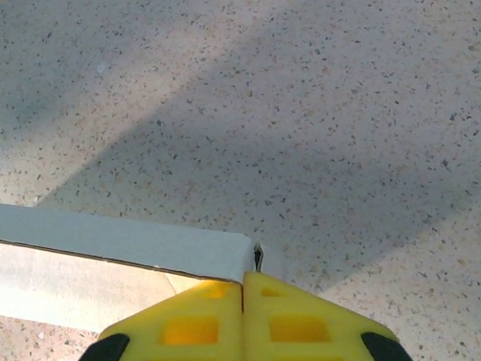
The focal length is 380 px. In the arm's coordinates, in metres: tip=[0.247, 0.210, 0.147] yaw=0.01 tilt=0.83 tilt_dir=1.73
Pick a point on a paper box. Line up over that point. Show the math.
Paper box: at (81, 271)
Going straight down, the gripper lands at: (280, 295)
Gap right in the image ≈ -0.041 m
Gap up in the image ≈ 0.005 m
Image right, in the arm's axes = (cos(yaw), sin(yaw)) = (cos(0.01), sin(0.01)) = (1.000, 0.010)
Image up, in the arm's axes = (-sin(yaw), cos(yaw)) = (-0.010, 1.000)
Move = gap right × image right + gap up × image up = -0.041 × (1.000, 0.010) + 0.005 × (-0.010, 1.000) = (-0.041, 0.005) m
New position = tip + move = (0.247, 0.210) + (-0.041, 0.005) = (0.206, 0.215) m
Length of the move = √((-0.041)² + 0.005²) = 0.041 m
Lined up before moving (within 0.02 m)? 0.041 ≥ 0.02, so no
